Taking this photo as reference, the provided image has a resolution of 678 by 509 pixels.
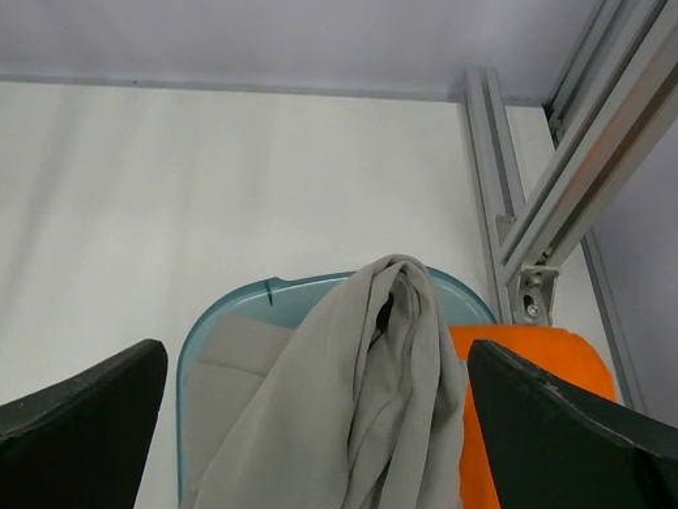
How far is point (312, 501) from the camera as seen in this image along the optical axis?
242mm

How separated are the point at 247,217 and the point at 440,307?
337mm

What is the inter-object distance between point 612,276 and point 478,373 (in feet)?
1.64

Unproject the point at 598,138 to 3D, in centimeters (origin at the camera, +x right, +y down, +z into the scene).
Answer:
(16.6, -7.4, 33.1)

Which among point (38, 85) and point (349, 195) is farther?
point (38, 85)

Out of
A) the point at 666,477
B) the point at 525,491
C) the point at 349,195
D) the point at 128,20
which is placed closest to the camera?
the point at 666,477

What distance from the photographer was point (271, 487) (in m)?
0.25

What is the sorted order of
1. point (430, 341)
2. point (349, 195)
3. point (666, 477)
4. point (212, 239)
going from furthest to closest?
point (349, 195) > point (212, 239) > point (430, 341) > point (666, 477)

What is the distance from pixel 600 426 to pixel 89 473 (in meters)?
0.10

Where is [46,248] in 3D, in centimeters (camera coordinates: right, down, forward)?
(-30.2, -0.6, 51.9)

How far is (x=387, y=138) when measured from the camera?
0.63 metres

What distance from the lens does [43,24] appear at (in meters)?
0.63

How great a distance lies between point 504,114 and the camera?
24.40 inches

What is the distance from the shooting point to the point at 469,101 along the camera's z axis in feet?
2.11

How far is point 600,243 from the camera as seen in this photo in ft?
1.93

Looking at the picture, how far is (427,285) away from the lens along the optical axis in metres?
0.26

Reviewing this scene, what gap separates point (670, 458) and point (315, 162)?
1.843 feet

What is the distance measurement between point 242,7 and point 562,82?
1.383 ft

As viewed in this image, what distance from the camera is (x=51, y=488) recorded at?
8.4 centimetres

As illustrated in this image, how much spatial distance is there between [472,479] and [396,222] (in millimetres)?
316

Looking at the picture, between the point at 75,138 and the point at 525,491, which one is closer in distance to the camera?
the point at 525,491

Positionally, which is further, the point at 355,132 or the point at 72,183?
the point at 355,132

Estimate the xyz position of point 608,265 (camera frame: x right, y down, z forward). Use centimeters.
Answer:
(30.0, 1.3, 57.2)
